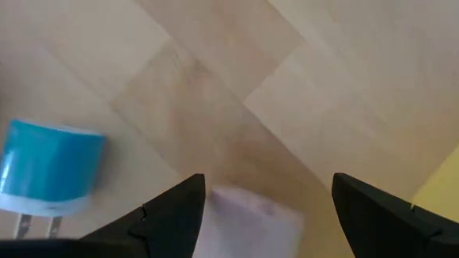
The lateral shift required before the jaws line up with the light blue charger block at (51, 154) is 8.8 cm to the left.
